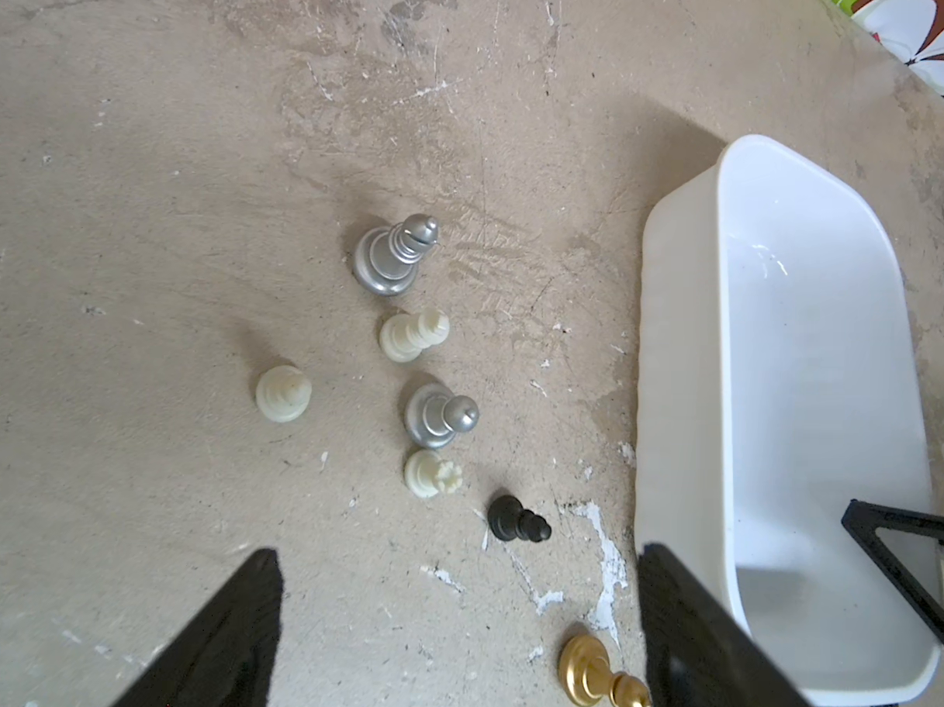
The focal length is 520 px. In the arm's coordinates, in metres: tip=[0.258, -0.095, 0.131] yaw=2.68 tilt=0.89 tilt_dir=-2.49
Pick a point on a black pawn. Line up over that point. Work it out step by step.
Black pawn: at (518, 520)
Going straight down, the gripper lands at: (315, 514)
Error right in the picture ≈ 0.079 m
Error up in the picture ≈ -0.004 m
Picture right, in the arm's axes = (cos(yaw), sin(yaw)) = (cos(2.68), sin(2.68)) = (-0.895, 0.445)
Picture up, in the arm's axes = (-sin(yaw), cos(yaw)) = (-0.445, -0.895)
Move = error right * picture right + error up * picture up = 0.079 * (-0.895, 0.445) + (-0.004) * (-0.445, -0.895) = (-0.069, 0.039) m
New position = tip + move = (0.258, -0.095) + (-0.069, 0.039) = (0.189, -0.056) m
Distance to move = sqrt((-0.069)^2 + 0.039^2) = 0.079 m
Lined up before moving (within 0.02 m)? 0.079 >= 0.02, so no
